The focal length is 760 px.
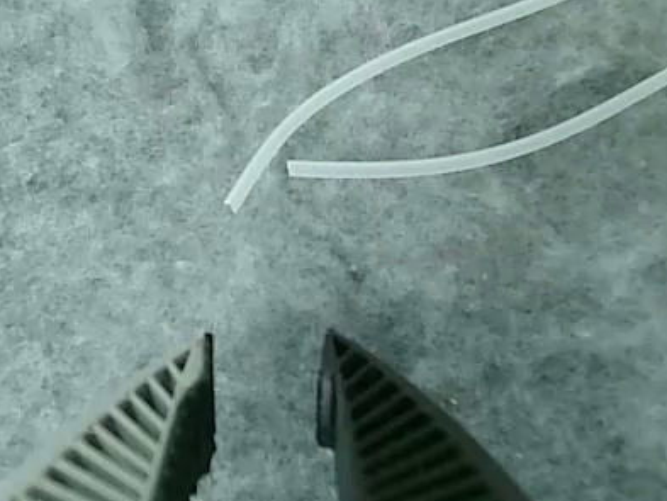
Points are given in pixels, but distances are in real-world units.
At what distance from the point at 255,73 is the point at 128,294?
2.05 inches

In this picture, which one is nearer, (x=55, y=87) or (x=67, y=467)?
(x=67, y=467)

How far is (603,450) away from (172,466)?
0.081 metres

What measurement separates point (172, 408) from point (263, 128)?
2.70 inches

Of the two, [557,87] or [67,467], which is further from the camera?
[557,87]

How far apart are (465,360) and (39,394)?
8.2 centimetres

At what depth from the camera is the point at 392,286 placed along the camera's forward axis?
14.8cm

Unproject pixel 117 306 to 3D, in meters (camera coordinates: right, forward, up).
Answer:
(-0.043, 0.149, -0.011)

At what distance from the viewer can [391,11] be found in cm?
16.1

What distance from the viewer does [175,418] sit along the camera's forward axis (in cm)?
10.5

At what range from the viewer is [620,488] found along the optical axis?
0.139 metres

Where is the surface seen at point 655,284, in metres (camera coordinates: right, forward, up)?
(0.060, 0.147, -0.006)

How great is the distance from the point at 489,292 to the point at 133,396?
0.233 feet

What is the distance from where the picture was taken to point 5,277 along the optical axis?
0.497 feet

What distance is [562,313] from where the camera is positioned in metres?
0.146

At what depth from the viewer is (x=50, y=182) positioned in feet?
0.509

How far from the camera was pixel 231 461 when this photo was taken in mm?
142

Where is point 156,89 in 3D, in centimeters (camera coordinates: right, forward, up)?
(-3.7, 15.9, 3.3)

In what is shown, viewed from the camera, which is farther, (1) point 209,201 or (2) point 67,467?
(1) point 209,201

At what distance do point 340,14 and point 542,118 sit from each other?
0.046 metres

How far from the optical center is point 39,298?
5.92 inches
